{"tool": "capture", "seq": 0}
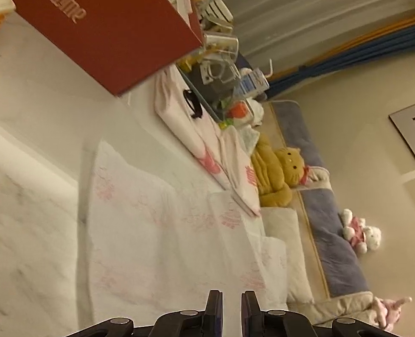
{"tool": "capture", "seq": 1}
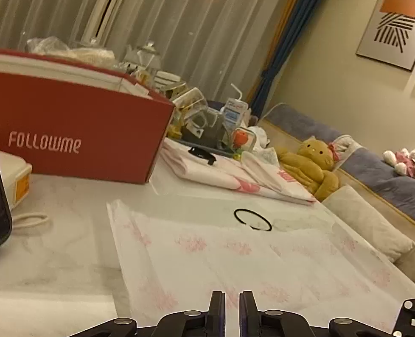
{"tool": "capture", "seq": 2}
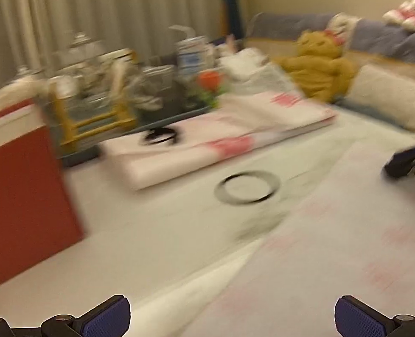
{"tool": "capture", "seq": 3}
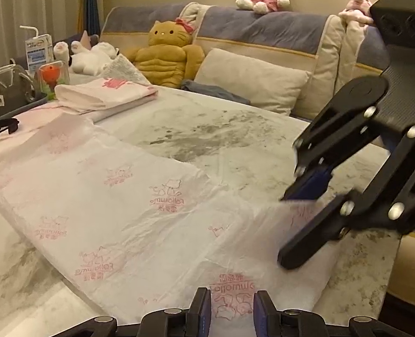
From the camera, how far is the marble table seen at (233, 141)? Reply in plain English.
Maybe 1.2 ft.
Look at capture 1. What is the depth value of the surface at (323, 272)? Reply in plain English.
It's roughly 1.1 ft from the lens.
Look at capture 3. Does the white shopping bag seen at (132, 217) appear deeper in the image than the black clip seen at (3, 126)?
no
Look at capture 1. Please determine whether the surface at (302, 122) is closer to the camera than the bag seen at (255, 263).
no
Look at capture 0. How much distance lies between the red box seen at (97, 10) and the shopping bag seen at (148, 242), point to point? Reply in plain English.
I get 0.7 ft.
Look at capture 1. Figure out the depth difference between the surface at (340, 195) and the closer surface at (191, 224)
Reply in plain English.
That's about 3.9 ft.
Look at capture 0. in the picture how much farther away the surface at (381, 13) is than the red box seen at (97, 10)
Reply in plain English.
It's 6.0 ft deeper.
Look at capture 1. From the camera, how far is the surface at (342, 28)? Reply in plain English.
7.2 ft or so.
